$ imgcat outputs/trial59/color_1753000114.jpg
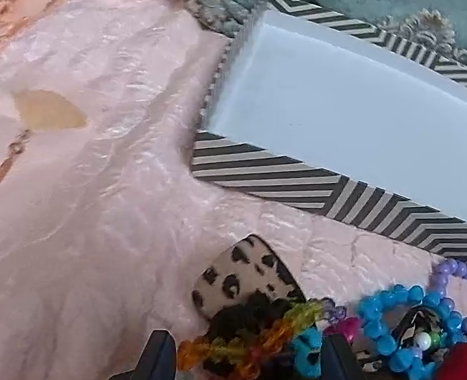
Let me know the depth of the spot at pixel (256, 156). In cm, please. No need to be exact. It's 19 cm away.
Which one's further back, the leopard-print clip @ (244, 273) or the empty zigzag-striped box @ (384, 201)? I think the empty zigzag-striped box.
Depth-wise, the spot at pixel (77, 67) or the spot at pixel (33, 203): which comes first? I'd say the spot at pixel (33, 203).
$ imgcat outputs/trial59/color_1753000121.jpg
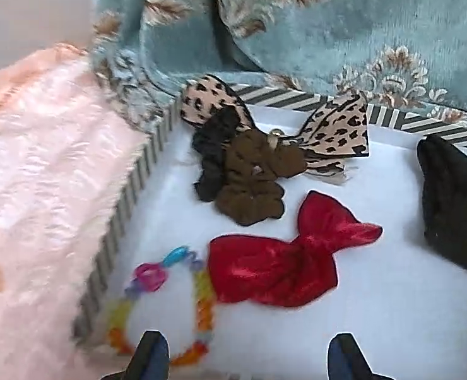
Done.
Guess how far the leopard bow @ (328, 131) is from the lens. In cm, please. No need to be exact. The camera is 28 cm from the leopard bow @ (328, 131).
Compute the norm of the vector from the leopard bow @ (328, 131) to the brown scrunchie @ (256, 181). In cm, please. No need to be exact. I get 7 cm.
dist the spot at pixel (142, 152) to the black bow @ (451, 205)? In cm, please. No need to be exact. That's roughly 21 cm.
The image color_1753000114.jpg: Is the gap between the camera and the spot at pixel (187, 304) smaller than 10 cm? no
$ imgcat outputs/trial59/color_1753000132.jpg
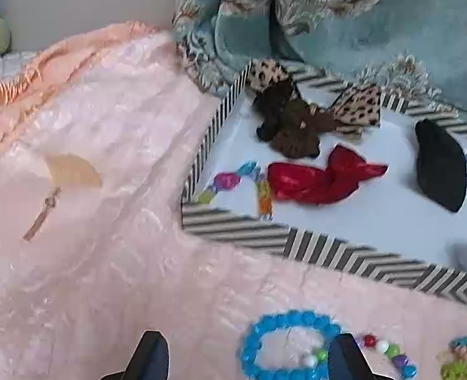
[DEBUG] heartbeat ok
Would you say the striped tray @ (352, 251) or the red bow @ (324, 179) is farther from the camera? The red bow is deeper.
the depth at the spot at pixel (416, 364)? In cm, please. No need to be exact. Looks like 22 cm.
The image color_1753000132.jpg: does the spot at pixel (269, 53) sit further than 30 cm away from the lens yes
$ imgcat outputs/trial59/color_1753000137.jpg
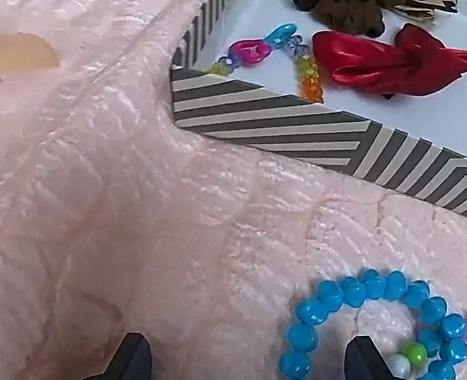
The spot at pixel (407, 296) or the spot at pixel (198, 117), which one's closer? It looks like the spot at pixel (407, 296) is nearer.
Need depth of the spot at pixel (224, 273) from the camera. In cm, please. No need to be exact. Close to 13 cm.
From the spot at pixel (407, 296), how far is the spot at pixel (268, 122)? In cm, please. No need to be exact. They're about 8 cm apart.
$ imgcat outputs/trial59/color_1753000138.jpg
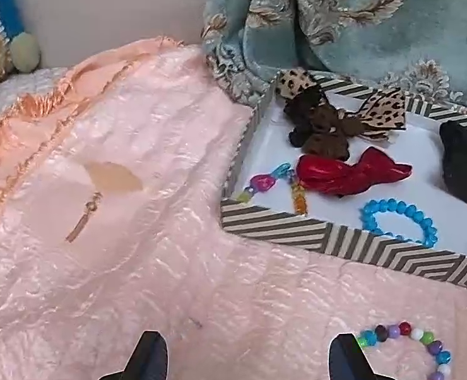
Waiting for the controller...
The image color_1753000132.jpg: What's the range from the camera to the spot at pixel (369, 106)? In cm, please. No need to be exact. The camera is 38 cm from the spot at pixel (369, 106).
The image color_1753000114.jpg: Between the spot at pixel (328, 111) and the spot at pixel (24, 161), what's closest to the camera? The spot at pixel (24, 161) is nearer the lens.
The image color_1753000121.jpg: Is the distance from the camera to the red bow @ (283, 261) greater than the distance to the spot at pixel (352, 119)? no
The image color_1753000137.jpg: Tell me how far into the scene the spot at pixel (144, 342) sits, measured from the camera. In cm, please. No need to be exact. The spot at pixel (144, 342) sits about 11 cm away.
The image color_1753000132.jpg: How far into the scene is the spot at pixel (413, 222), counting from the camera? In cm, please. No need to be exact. Approximately 31 cm.
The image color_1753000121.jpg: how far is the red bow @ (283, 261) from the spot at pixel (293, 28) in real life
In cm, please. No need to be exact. About 24 cm.
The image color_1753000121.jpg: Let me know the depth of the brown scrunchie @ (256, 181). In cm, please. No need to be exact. That's 26 cm.
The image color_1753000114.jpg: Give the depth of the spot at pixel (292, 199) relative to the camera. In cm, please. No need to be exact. Maybe 21 cm.
